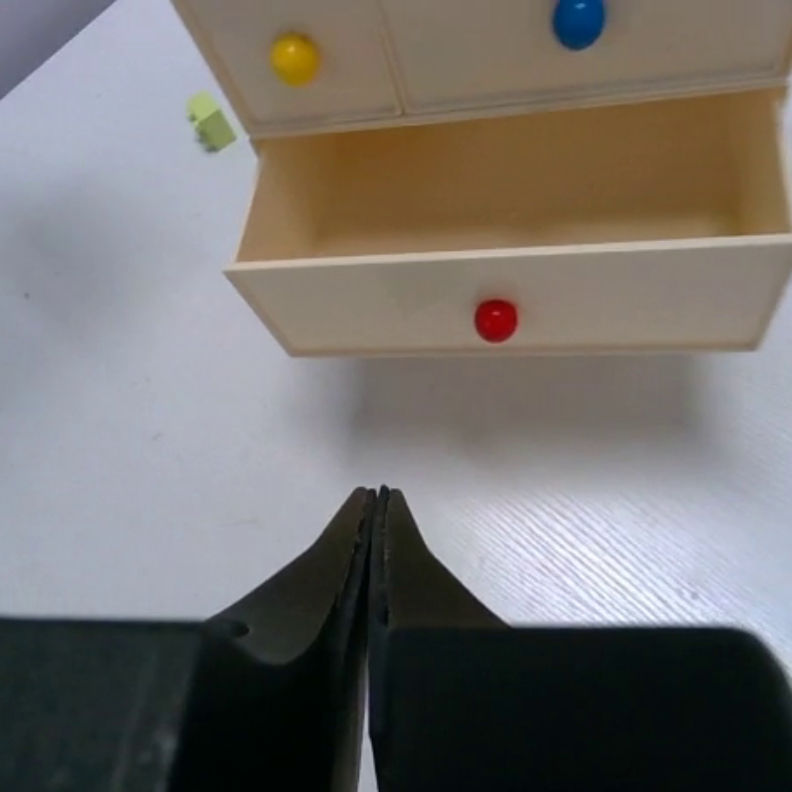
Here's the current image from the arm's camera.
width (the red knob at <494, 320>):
2 cm
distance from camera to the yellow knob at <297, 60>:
27 cm
